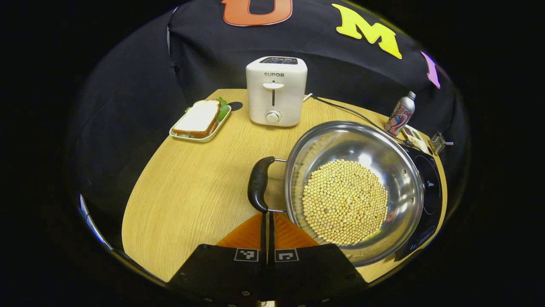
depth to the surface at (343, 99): 49.6 centimetres
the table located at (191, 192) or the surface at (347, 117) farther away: the surface at (347, 117)
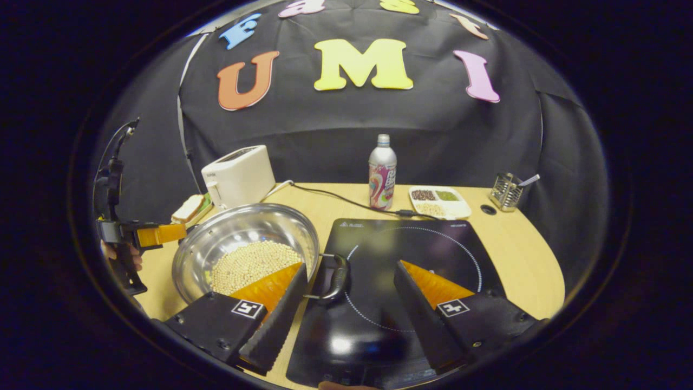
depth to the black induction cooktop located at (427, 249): 25.5 centimetres
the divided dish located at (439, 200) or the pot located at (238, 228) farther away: the divided dish
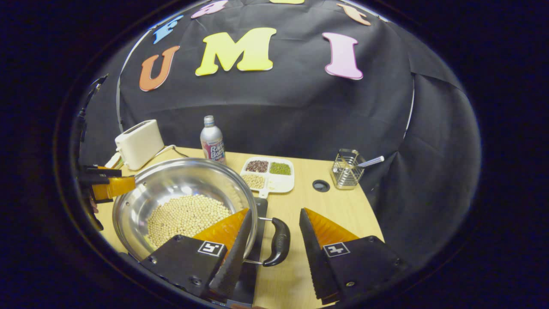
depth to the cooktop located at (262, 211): 25.8 centimetres
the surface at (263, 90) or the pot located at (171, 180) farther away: the surface at (263, 90)
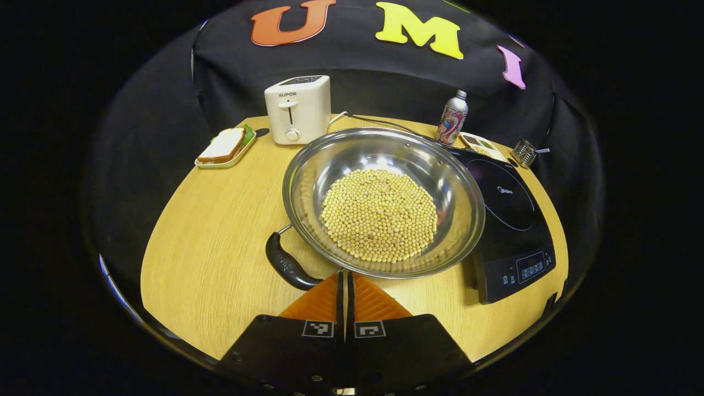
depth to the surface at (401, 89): 50.7 centimetres
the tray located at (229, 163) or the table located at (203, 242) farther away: the tray
